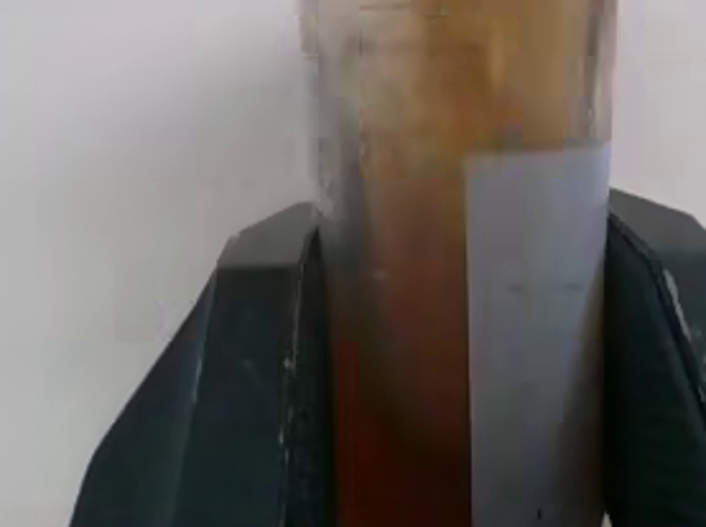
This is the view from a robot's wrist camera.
how far away is pixel (623,434) from the camera in this shot
Report lengths in cm.
Answer:
7.8 centimetres
Pixel (574,108) from pixel (556,459), distance? Report lengths in cm.
Answer:
2.7 centimetres
Camera-to-pixel (498,525) range? Report lengths in cm.
Answer:
7.9 centimetres
Pixel (470,197) closer than 3 centimetres to the lens? Reply YES or NO.
Answer:
NO
Not the pixel distance, the real one: how far is pixel (623,434) from pixel (327,342)? Report lengths in cm.
Answer:
2.4 centimetres
Give me the direct distance from pixel (498,525) to pixel (470,197). Report lengths in cm.
Answer:
2.5 centimetres
How far does the camera sit from pixel (327,342)? Report lengths in cm.
Answer:
8.3 centimetres
